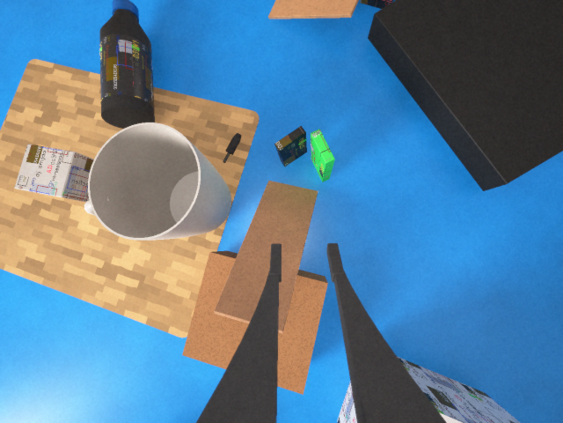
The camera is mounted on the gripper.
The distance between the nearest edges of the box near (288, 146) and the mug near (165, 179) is 7 centimetres.
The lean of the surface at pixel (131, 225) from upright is 3°.
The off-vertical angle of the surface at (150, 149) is 4°.
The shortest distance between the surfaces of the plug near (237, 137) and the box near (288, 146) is 6 centimetres.
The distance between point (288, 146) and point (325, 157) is 5 centimetres.
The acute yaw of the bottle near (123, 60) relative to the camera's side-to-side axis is 84°.
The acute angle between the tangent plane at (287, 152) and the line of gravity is 0°.
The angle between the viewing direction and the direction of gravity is 10°.
